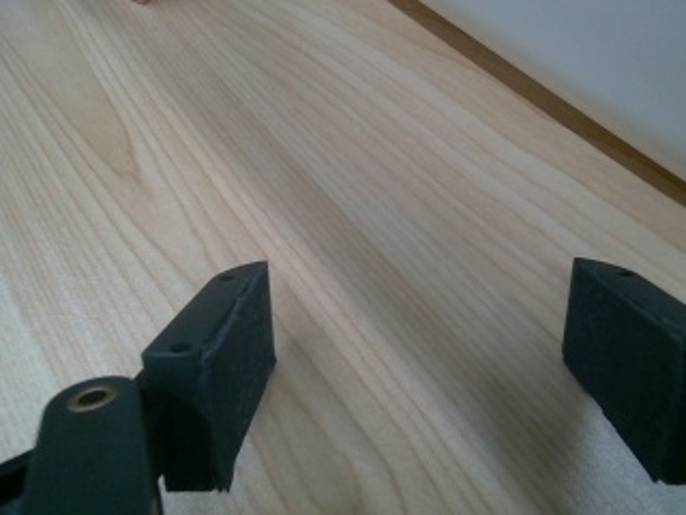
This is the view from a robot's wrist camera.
the point at (440, 271) depth value: 114 mm
nearer the camera, the point at (88, 327) or the point at (245, 327): The point at (245, 327)
the point at (506, 267) depth (from camera): 114 mm
